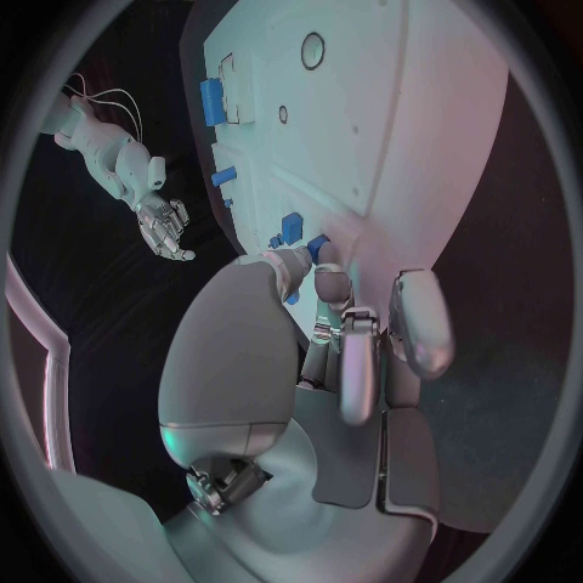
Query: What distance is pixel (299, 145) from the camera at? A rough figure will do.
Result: Looks like 0.11 meters.
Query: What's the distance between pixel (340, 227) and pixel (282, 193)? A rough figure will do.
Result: They're about 0.08 meters apart.
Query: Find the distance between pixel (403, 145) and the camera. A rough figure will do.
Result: About 0.06 meters from the camera.
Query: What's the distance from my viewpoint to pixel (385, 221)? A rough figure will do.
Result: Looks like 0.09 meters.
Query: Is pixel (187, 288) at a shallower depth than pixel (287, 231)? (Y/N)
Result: N
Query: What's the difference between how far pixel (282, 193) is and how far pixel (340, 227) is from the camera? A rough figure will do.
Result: By about 0.04 meters.
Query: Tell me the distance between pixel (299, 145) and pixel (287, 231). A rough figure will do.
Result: Best guess: 0.06 meters.
